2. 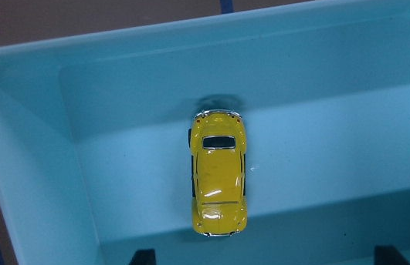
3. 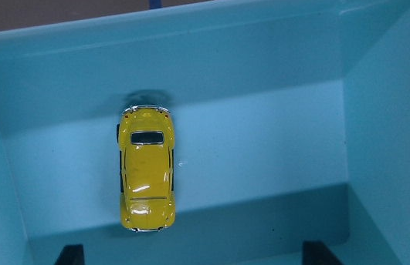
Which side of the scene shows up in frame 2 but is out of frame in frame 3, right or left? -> left
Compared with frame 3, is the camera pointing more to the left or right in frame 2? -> left
